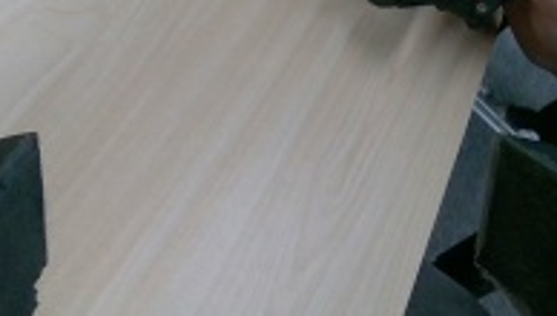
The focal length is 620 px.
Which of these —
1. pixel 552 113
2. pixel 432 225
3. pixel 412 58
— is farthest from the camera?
pixel 552 113

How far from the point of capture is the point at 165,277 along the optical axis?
11.18 inches

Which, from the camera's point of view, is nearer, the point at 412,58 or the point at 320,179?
the point at 320,179

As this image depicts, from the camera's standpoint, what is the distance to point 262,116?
0.351 metres

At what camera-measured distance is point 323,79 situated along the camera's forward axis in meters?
0.389

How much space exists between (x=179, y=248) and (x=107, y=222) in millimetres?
37

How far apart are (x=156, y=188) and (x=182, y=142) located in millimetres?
30

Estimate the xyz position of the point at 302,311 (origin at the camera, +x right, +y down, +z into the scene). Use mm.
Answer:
(11, 77, 320)

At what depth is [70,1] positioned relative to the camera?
0.306 m

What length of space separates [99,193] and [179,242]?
0.045 metres

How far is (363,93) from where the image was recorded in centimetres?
40.6

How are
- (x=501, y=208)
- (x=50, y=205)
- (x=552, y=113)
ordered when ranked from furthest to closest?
(x=552, y=113), (x=50, y=205), (x=501, y=208)

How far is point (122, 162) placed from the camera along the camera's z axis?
0.291 meters

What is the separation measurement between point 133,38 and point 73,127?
64mm

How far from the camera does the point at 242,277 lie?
307 mm

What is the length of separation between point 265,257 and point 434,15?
25.8cm

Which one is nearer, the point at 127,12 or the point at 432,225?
the point at 127,12

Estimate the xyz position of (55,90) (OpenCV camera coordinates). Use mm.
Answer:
(-106, -32, 285)

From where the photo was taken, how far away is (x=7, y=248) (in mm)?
78

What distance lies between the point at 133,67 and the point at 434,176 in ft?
0.691

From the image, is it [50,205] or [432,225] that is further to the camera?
[432,225]

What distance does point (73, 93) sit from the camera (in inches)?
11.40

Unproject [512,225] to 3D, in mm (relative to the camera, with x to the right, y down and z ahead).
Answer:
(34, 10, 95)
